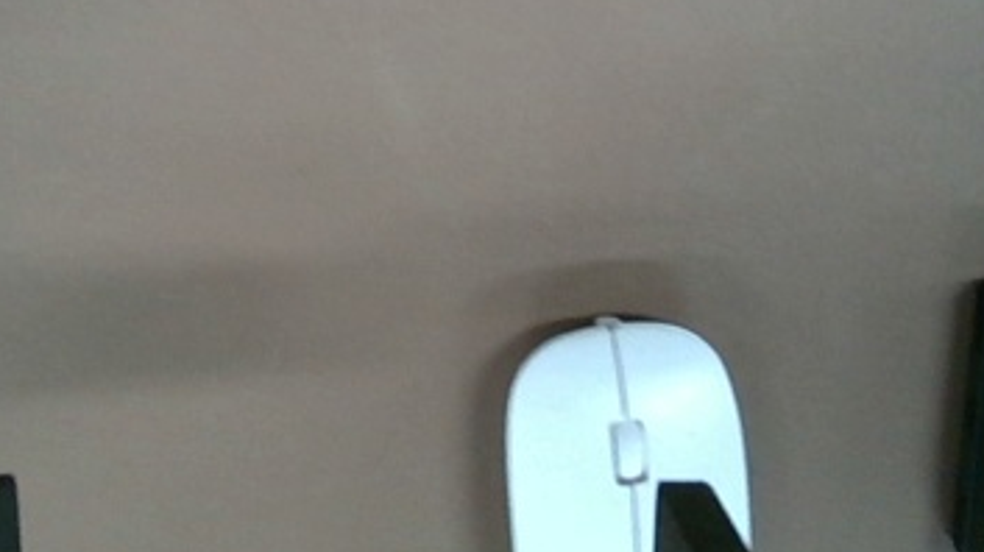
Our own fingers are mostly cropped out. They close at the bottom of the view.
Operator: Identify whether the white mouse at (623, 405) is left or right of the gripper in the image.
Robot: right
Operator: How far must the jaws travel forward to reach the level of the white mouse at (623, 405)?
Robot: 8.6cm
